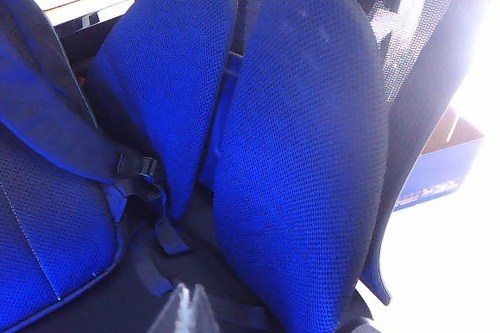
viewer distance to the backpack seen at (x=16, y=190): 43.3 centimeters
sideways alignment to the backpack seen at (x=16, y=190): left by 23.0 centimeters
